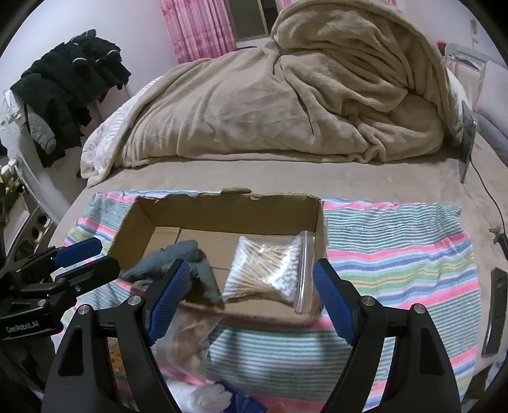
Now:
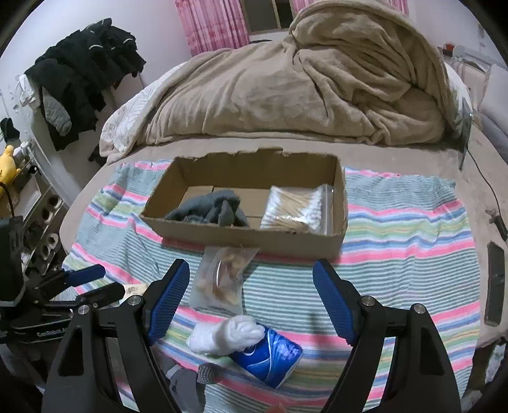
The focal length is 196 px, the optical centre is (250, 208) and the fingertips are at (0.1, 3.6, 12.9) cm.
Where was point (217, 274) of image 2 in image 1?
[177, 341]
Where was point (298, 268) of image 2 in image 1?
[270, 335]
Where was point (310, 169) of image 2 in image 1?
[287, 213]
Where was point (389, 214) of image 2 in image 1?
[383, 258]
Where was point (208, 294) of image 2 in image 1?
[169, 359]
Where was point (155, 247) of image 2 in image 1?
[124, 294]
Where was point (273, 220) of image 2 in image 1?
[240, 282]
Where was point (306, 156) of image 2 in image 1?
[280, 199]
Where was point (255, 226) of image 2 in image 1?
[220, 287]
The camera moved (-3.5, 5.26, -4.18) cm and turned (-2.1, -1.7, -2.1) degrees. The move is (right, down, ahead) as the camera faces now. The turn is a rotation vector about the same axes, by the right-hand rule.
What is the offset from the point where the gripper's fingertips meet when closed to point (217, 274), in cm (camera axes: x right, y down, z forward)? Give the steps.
In image 1: (177, 341)
Lens distortion: too large to triangulate
Estimated depth ≈ 18.9 cm
Right of the camera ≈ -3.4 cm
Down from the camera ≈ 6.7 cm
Offset = (right, down, depth) - fingertips = (-3.4, 6.7, 18.9) - (0.1, 3.6, 12.9) = (-3.5, 3.1, 6.0) cm
Between the fingers? no
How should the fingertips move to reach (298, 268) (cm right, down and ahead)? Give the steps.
In image 1: (270, 335)
Lens distortion: too large to triangulate
Estimated depth ≈ 21.3 cm
Right of the camera ≈ 5.4 cm
Down from the camera ≈ 7.0 cm
Offset = (right, down, depth) - fingertips = (5.4, 7.0, 21.3) - (0.1, 3.6, 12.9) = (5.3, 3.4, 8.4) cm
Between the fingers? no
